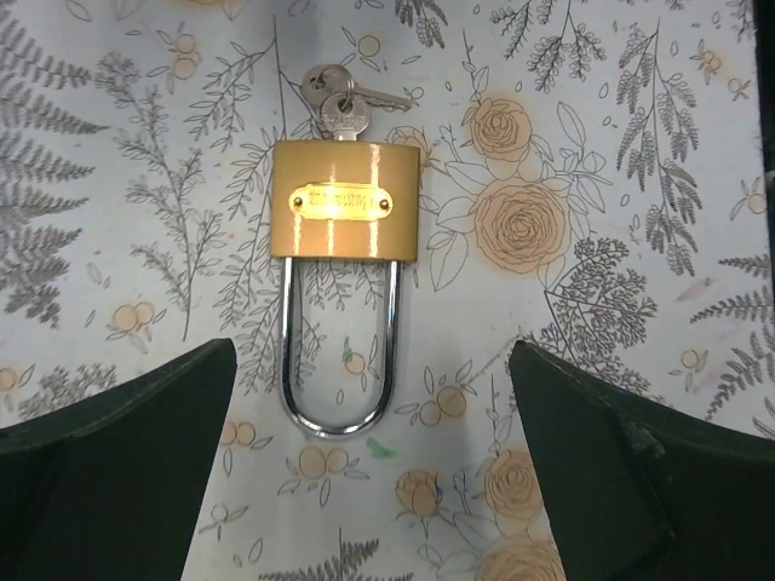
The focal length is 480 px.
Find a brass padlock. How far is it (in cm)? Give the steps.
Pixel: (345, 196)
Endpoints: (336, 438), (348, 112)
Span in pixels = √((348 − 336)² + (438 − 112)²) = 326 px
Actual span ≈ 13.0 cm
Distance = focal length × actual span ÷ span in pixels = 480 × 13.0 ÷ 326 = 19.1 cm
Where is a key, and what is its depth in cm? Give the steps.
Pixel: (345, 124)
Endpoints: (321, 116), (369, 116)
Span in pixels = 369 − 321 = 48 px
Actual span ≈ 1.9 cm
Distance = focal length × actual span ÷ span in pixels = 480 × 1.9 ÷ 48 = 19.0 cm
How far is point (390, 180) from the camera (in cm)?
17.9
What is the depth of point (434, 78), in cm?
19.8
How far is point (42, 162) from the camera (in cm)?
19.0
